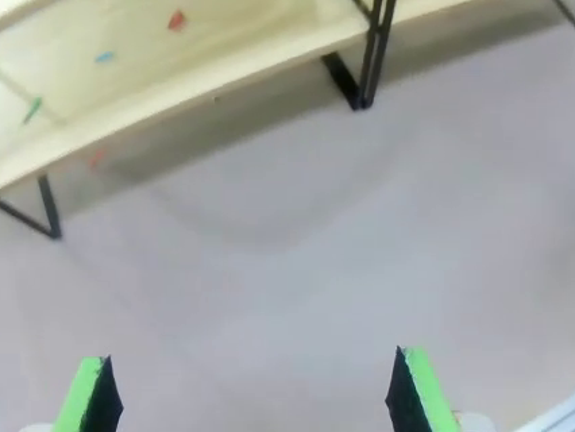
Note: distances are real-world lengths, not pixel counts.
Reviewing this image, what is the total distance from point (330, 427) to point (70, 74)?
0.453 m

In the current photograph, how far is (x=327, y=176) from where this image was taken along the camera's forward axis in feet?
1.872

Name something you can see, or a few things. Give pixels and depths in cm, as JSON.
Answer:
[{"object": "shelves", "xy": [150, 38], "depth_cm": 44.3}]

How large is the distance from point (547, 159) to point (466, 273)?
195 millimetres

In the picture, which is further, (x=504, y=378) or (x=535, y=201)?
(x=535, y=201)

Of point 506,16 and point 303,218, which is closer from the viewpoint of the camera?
point 303,218

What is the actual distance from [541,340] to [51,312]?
0.584 meters

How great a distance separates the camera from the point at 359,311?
529 millimetres

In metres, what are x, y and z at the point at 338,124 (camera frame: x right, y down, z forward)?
(0.062, -0.111, 0.588)

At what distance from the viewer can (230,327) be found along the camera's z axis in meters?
0.524

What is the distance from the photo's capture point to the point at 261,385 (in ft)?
1.665

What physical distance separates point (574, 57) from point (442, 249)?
37.8 cm

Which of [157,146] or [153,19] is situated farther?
[157,146]

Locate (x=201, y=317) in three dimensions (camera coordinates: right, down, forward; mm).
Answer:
(-94, 113, 527)

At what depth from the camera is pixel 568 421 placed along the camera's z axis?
53.9cm

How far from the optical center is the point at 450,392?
0.504 metres

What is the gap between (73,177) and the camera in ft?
1.882

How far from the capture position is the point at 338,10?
1.473 feet
